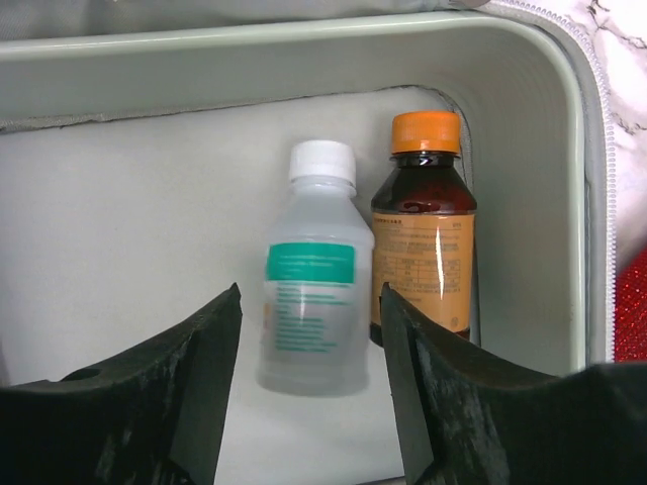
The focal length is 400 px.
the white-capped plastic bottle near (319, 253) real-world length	10cm.
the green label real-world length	4cm.
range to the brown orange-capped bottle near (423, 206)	16cm.
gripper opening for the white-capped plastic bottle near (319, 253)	4cm.
